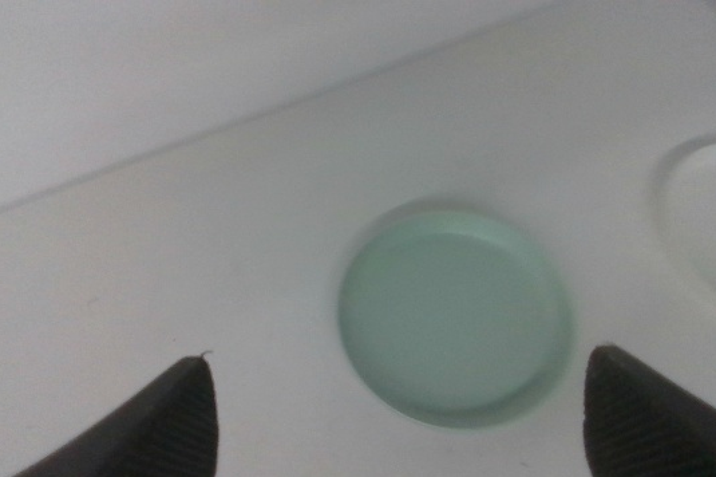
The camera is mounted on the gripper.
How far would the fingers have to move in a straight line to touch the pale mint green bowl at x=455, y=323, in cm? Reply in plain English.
The fingertips are 37.8cm from the pale mint green bowl.

